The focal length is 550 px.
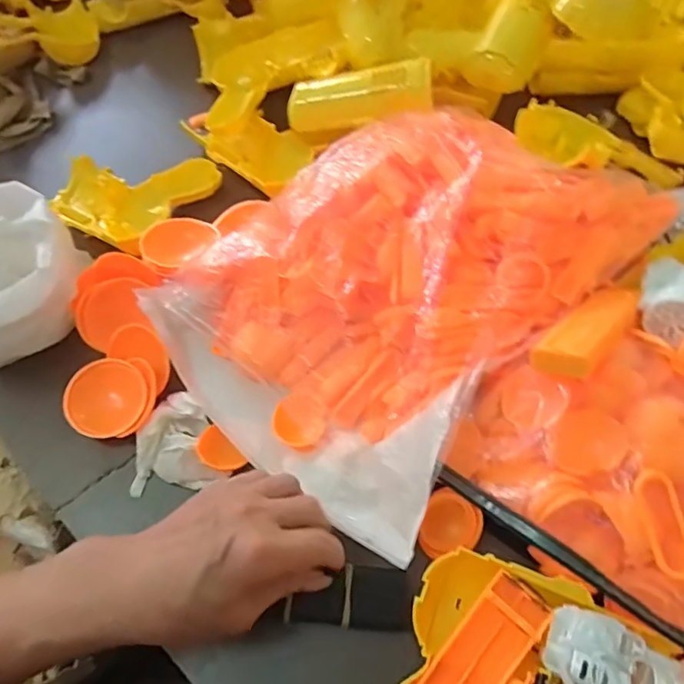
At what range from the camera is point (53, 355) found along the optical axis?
423mm

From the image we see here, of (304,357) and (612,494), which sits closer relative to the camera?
(612,494)

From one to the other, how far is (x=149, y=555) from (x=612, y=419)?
25.9cm

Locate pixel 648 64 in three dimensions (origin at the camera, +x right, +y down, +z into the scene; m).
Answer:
(0.269, -0.243, 0.486)

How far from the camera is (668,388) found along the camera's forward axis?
1.080ft

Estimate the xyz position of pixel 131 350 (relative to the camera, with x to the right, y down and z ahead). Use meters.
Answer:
(-0.150, 0.006, 0.393)

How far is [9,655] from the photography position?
25.2 cm

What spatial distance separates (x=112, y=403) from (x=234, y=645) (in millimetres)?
174

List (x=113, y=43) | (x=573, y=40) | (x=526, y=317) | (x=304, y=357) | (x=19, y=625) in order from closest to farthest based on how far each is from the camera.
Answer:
(x=19, y=625), (x=526, y=317), (x=304, y=357), (x=573, y=40), (x=113, y=43)

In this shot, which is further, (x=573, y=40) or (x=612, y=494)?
(x=573, y=40)

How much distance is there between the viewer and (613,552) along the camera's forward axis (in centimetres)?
30.1

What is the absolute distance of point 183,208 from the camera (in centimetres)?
48.1

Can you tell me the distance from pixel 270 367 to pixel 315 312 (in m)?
0.051

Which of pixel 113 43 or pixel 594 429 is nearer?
pixel 594 429

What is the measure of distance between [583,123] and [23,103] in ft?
1.764

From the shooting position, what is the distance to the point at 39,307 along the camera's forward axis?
377mm

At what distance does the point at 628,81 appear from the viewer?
1.618ft

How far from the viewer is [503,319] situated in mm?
351

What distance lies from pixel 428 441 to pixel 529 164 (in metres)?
0.216

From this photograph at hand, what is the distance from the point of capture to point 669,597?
285 mm

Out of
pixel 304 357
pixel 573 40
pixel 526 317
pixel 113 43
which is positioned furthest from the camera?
pixel 113 43

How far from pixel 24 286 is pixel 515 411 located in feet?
1.053

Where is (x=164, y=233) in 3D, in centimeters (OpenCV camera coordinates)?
(-14.0, -8.6, 43.6)
